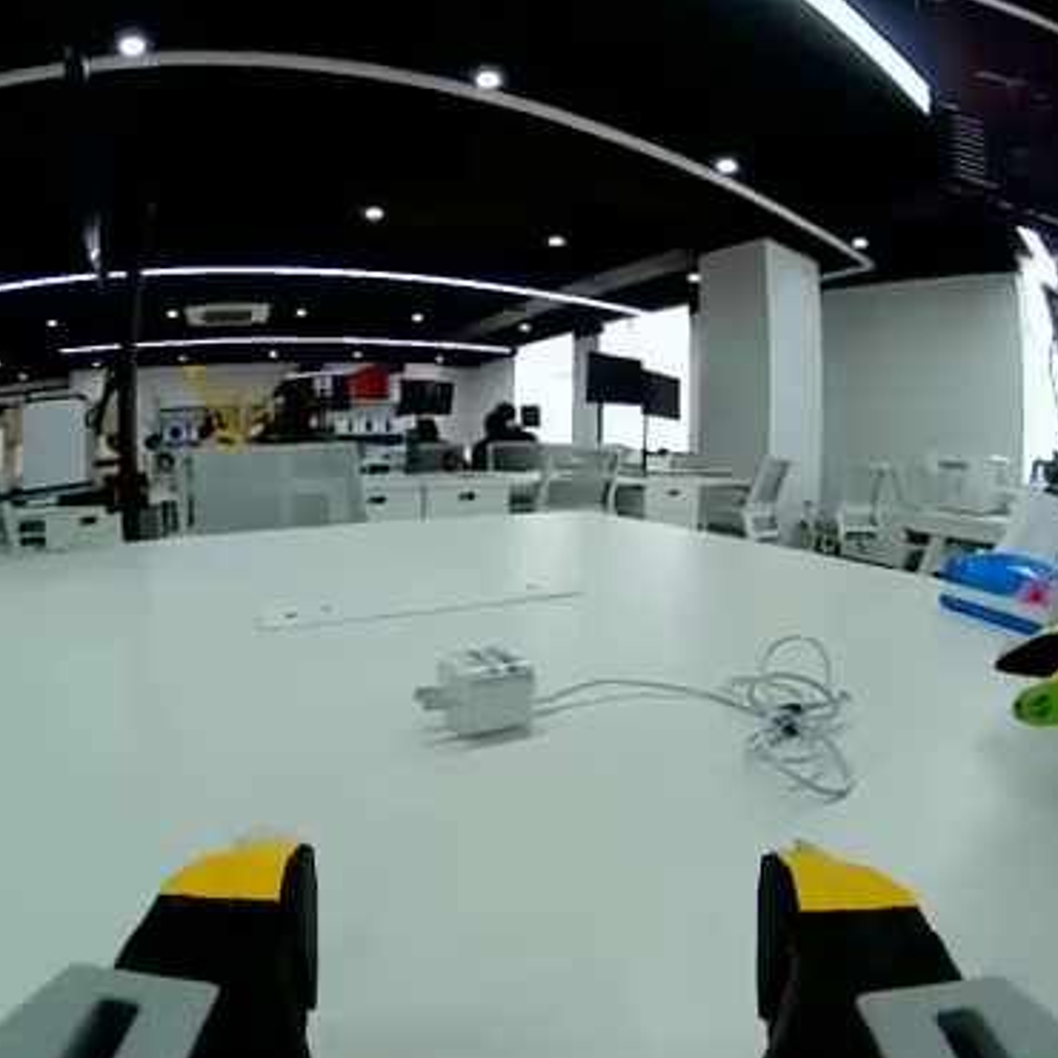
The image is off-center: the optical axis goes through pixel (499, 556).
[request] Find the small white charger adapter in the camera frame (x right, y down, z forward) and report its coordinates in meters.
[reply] (-0.018, 0.062, 0.281)
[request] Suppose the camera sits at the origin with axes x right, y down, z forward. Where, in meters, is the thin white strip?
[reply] (-0.082, 0.040, 0.521)
